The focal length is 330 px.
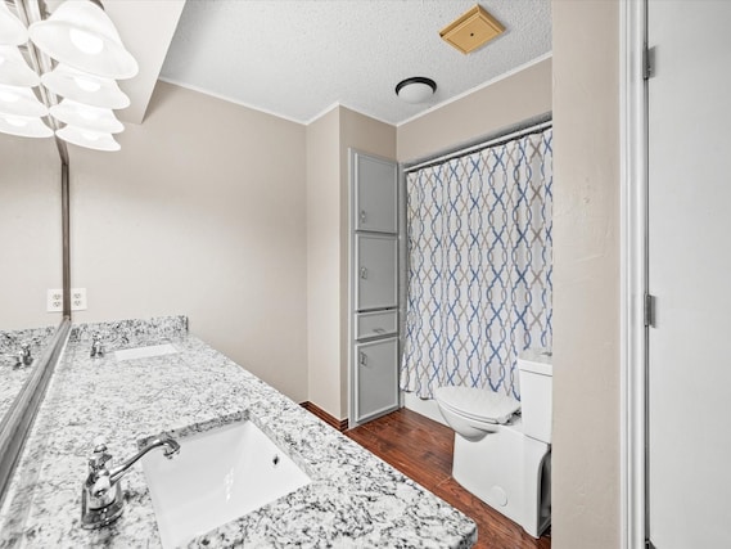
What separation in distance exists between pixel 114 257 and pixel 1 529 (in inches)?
62.3

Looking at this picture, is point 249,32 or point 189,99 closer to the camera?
point 249,32

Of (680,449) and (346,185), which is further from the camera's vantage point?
(346,185)

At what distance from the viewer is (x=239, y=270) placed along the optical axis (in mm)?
2388

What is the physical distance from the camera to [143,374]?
1250 mm

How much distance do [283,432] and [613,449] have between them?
3.21 feet

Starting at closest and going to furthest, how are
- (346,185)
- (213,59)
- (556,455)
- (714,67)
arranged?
(714,67) < (556,455) < (213,59) < (346,185)

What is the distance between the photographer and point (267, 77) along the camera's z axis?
2.12 meters

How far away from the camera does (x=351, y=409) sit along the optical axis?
2.50 meters

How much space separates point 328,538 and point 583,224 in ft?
3.63

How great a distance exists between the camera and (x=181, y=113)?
2.15m

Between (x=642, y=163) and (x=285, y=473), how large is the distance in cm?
125

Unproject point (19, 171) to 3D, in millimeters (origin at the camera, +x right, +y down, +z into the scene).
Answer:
(-966, -287, 937)

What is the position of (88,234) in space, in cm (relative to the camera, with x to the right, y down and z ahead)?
(-129, -19, 156)

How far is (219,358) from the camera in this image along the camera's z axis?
1.48 meters

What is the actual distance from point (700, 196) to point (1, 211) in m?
1.71

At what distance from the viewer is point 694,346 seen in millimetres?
829

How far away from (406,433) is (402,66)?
2.45 meters

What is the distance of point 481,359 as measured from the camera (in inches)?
88.1

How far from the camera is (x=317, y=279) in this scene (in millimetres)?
2663

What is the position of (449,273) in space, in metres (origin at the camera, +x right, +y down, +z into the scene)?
(0.62, -0.01, 2.46)

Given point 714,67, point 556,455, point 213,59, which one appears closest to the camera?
point 714,67

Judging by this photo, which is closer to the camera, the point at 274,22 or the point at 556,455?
the point at 556,455
